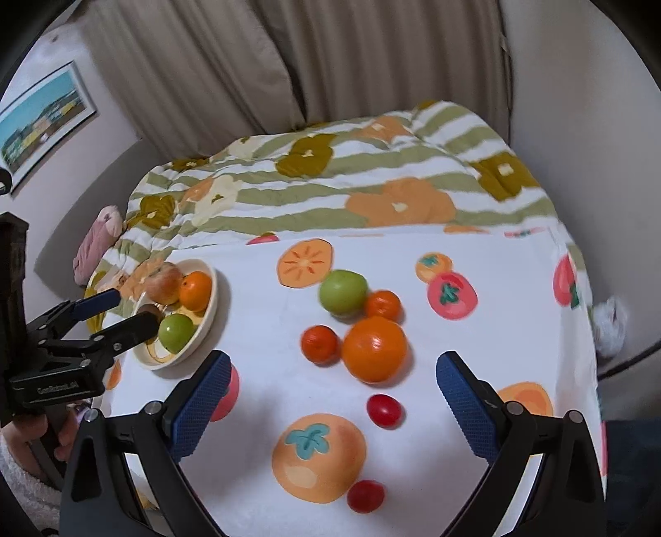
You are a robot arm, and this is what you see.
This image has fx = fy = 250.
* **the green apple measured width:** 51 millimetres
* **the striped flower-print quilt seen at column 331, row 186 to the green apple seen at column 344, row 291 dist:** 587 millimetres
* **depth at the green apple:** 255 millimetres
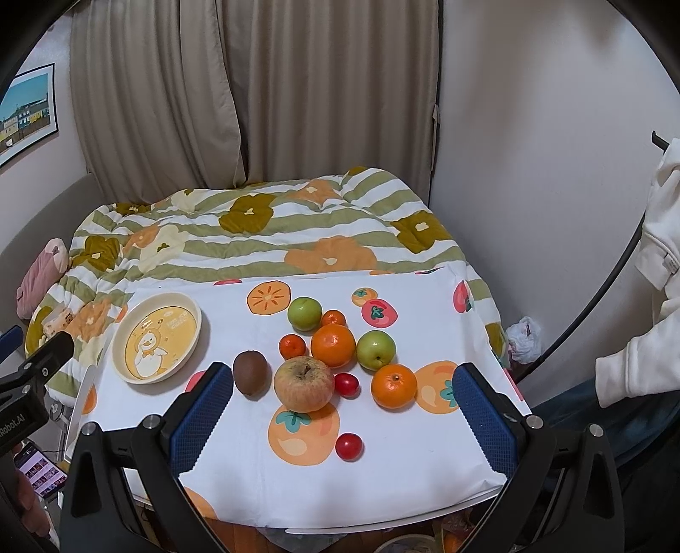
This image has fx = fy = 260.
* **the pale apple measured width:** 72 millimetres
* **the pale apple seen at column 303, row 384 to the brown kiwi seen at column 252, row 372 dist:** 85 millimetres
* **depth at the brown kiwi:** 319 millimetres
